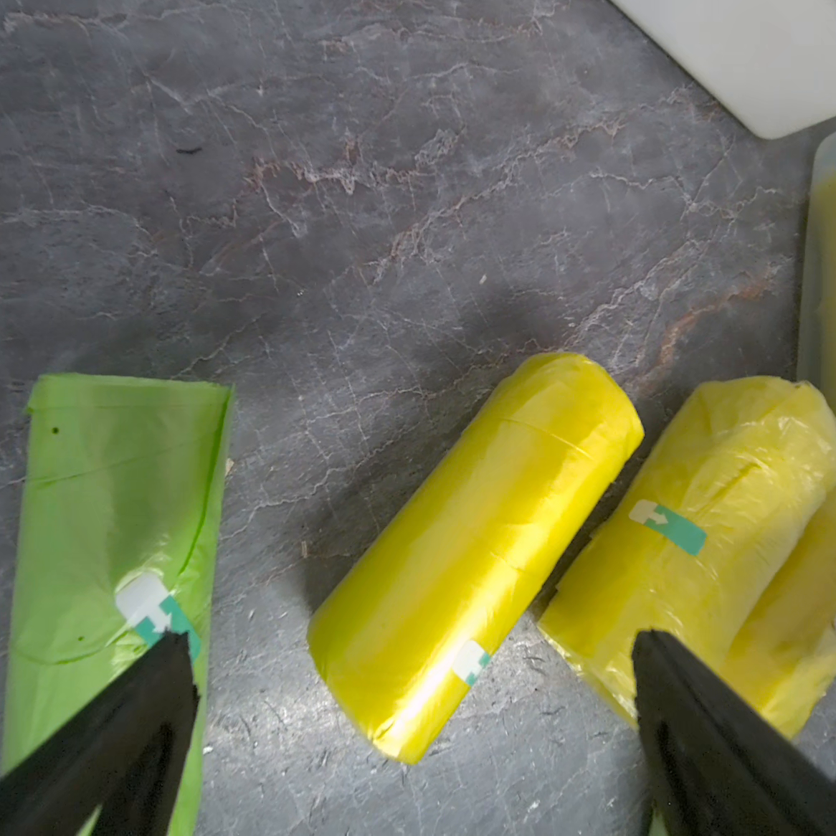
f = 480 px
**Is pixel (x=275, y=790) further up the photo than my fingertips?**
no

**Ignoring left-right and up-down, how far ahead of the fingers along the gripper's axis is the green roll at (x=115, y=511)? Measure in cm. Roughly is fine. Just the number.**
3

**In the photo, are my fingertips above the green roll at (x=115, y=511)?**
no

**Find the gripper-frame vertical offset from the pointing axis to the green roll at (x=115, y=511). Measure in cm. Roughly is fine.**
up by 1

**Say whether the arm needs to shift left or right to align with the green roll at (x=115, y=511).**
left

